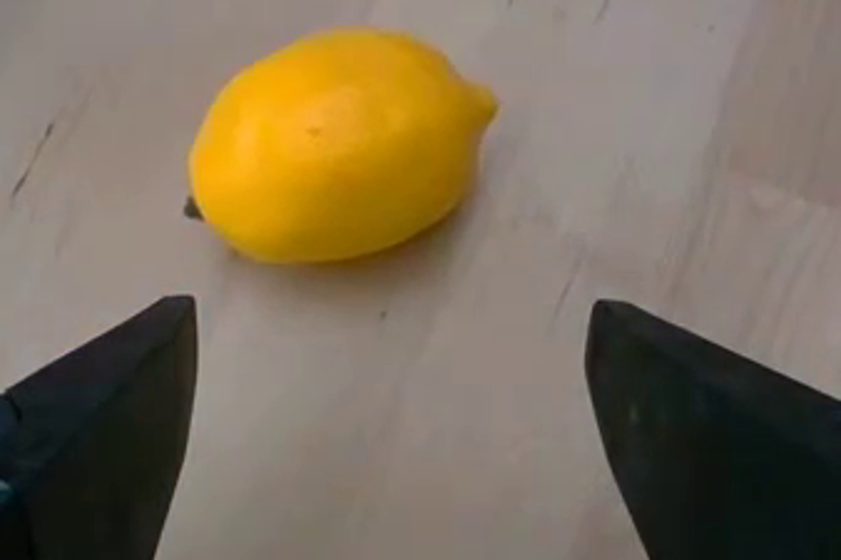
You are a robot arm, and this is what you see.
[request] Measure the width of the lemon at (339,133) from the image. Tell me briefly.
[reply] The span of the lemon at (339,133) from edge to edge is 6.6 centimetres.
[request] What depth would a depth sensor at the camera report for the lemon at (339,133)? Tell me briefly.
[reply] From the viewpoint of this photo, the lemon at (339,133) is 17.0 centimetres away.
